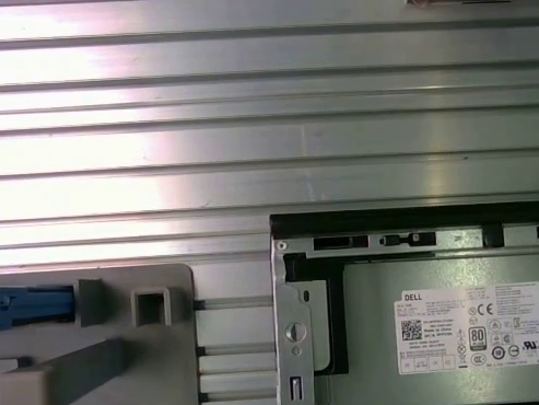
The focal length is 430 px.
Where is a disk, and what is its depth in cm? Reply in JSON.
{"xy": [11, 308], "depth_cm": 25.1}
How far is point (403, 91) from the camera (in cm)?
38.4
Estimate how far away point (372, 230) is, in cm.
21.0
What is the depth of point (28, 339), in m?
0.361
